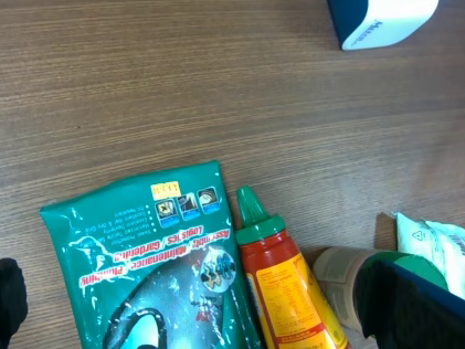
sideways offset the pack at (143, 234) vs gripper
a. 1.5 inches right
b. 1.5 inches left
Answer: b.
For the fingers to point straight at the bottle at (295, 312), how much horizontal and vertical travel is needed?
a. 2.8 inches right and 5.7 inches down
b. 2.8 inches left and 5.7 inches down
c. 2.8 inches left and 5.7 inches up
d. 2.8 inches right and 5.7 inches up
Answer: a.
Is the bottle at (295, 312) beyond where the jaws end up after a 7 inches advance along their pointing direction?
a. No
b. Yes
Answer: a.
How far forward until the jaws are level with the pack at (143, 234)?
a. 3.0 inches
b. 5.4 inches
c. 1.7 inches
Answer: b.
